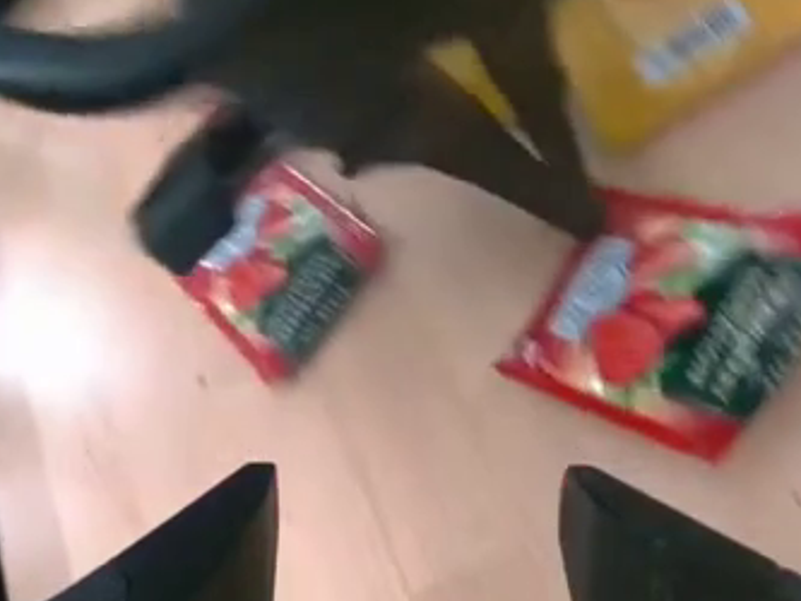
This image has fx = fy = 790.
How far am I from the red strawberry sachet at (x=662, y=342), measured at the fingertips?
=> 0.130 metres
